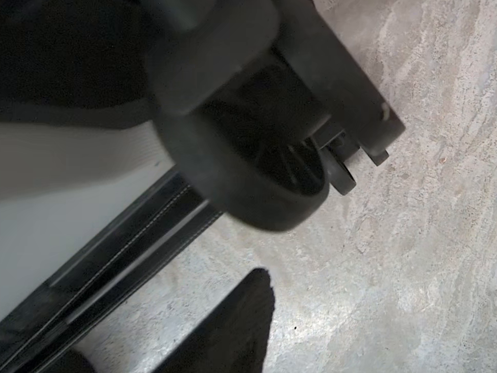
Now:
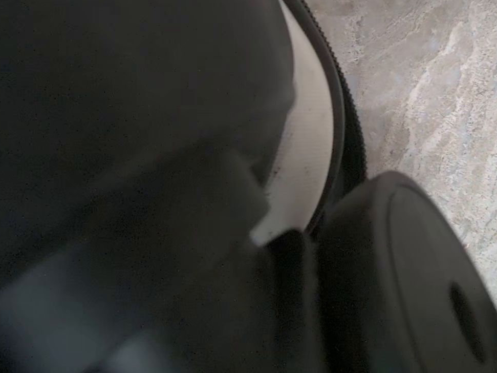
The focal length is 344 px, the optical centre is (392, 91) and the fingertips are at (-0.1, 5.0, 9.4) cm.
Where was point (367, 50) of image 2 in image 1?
out of view
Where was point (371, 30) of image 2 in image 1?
out of view
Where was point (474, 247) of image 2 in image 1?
[451, 160]
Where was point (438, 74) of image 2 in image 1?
[402, 13]
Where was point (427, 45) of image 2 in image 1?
out of view
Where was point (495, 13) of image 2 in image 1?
out of view
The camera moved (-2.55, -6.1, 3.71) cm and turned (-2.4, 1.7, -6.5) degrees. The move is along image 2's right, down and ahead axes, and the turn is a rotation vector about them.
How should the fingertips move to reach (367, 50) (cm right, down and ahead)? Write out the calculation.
Same point in image 1: out of view, so can't triangulate
Depth ≈ 24.0 cm
Right of the camera ≈ -1.8 cm
Down from the camera ≈ -2.7 cm
From the fingertips = (right, down, depth) - fingertips = (-1.8, -2.7, 24.0) - (-0.1, 5.0, 9.4) = (-1.7, -7.7, 14.6) cm
Between the fingers? no
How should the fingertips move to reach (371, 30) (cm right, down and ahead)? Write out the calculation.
Same point in image 1: out of view, so can't triangulate
Depth ≈ 24.0 cm
Right of the camera ≈ -1.5 cm
Down from the camera ≈ -4.0 cm
From the fingertips = (right, down, depth) - fingertips = (-1.5, -4.0, 24.0) - (-0.1, 5.0, 9.4) = (-1.4, -9.0, 14.6) cm
Between the fingers? no
